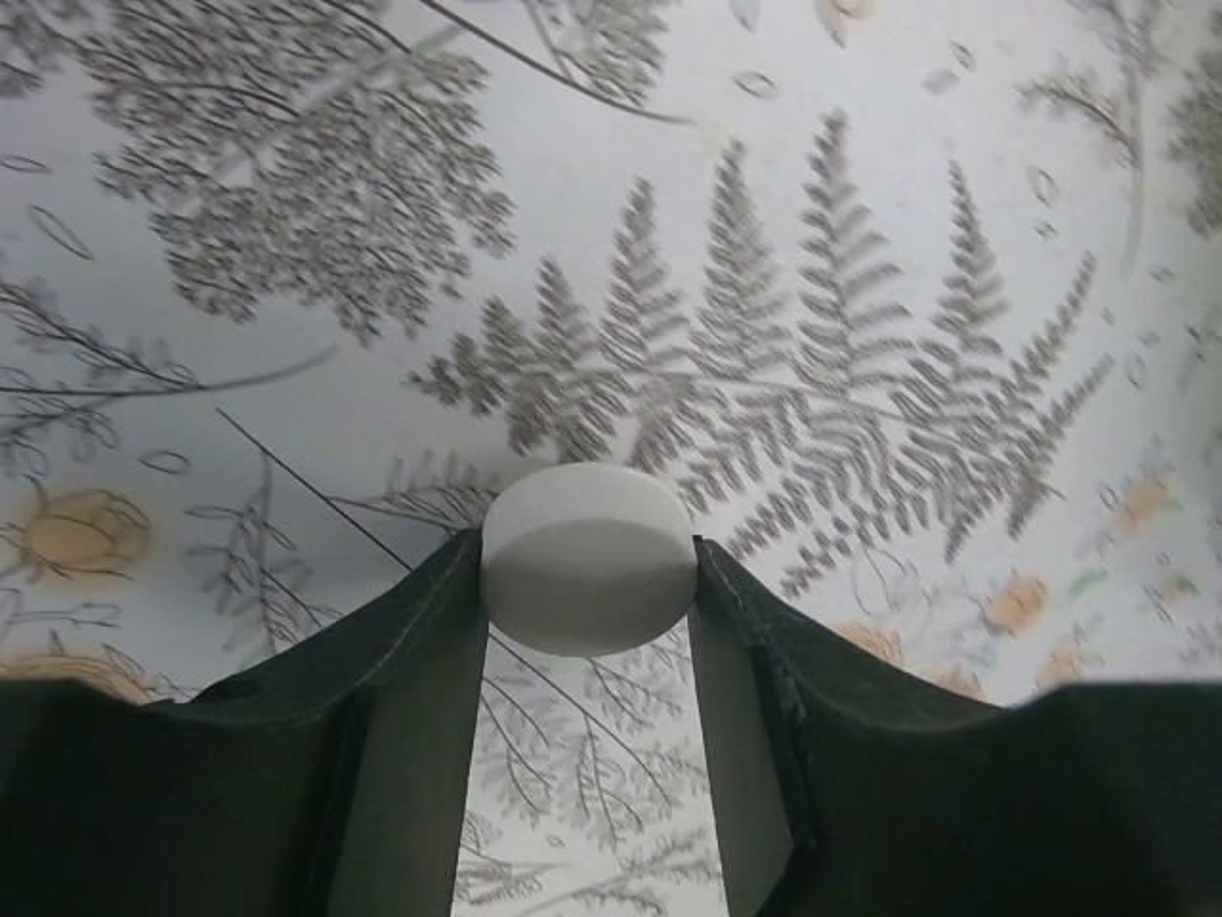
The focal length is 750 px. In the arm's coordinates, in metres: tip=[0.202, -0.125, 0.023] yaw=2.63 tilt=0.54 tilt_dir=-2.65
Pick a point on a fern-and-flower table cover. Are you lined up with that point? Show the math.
Fern-and-flower table cover: pixel (860, 268)
Spot straight below the gripper: (589, 555)
Gap right in the picture ≈ 0.057 m
Gap up in the picture ≈ 0.053 m
Picture right, in the arm's axes = (cos(yaw), sin(yaw)) = (cos(2.63), sin(2.63)) = (-0.872, 0.490)
Picture up, in the arm's axes = (-sin(yaw), cos(yaw)) = (-0.490, -0.872)
Move = gap right × picture right + gap up × picture up = 0.057 × (-0.872, 0.490) + 0.053 × (-0.490, -0.872) = (-0.076, -0.018) m
New position = tip + move = (0.202, -0.125) + (-0.076, -0.018) = (0.126, -0.143) m
Length of the move = √((-0.076)² + (-0.018)²) = 0.078 m
Lined up (within 0.02 m)? 0.078 ≥ 0.02, so no
